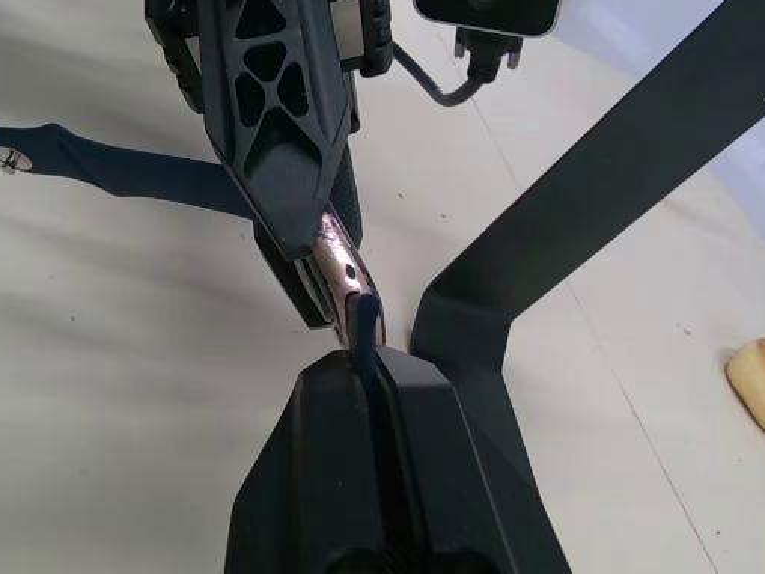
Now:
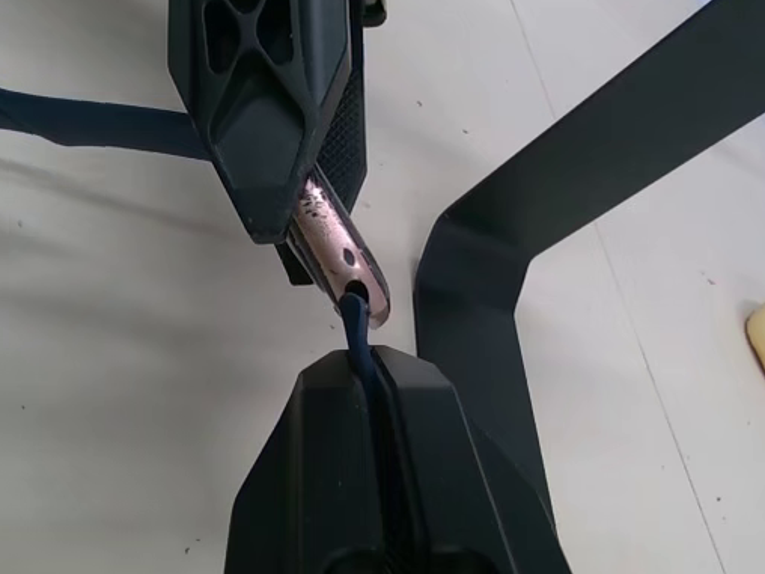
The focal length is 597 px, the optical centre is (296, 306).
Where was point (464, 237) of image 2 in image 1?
[449, 305]
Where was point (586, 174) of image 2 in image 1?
[545, 243]
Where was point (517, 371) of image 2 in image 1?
[510, 421]
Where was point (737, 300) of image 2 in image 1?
[714, 347]
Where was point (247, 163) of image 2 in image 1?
moved
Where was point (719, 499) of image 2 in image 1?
[718, 533]
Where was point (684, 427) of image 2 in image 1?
[675, 465]
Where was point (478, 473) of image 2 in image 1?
on the gripper
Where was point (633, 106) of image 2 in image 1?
[572, 186]
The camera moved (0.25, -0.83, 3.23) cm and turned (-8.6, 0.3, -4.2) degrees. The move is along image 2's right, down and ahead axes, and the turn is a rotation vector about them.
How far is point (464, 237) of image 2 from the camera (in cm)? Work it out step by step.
Match in image 1: (449, 305)
Lens distortion: small
Without the rotation = (449, 305) rotated by (8.6, -0.3, 4.2) degrees = (450, 226)
Parallax in x = 450 - 464 = -14 px
Pixels from centre = 450 - 296 = 154 px
Depth = (focal length * move right - pixels from centre * move ahead) / parallax = (597 * 0.25 - 154 * 3.23) / (-14) = (149.25 - 497.42) / (-14) = -348.17 / (-14) = 24.9 cm
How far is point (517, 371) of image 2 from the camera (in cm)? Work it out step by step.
Match in image 1: (510, 421)
Lens distortion: small
Without the rotation = (510, 421) rotated by (8.6, -0.3, 4.2) degrees = (497, 345)
Parallax in y = 345 - 371 = -26 px
Pixels from centre = 345 - 306 = 39 px
Depth = (focal length * move down - pixels from centre * move ahead) / parallax = (597 * (-0.83) - 39 * 3.23) / (-26) = (-495.51 - 125.97) / (-26) = -621.48 / (-26) = 23.9 cm
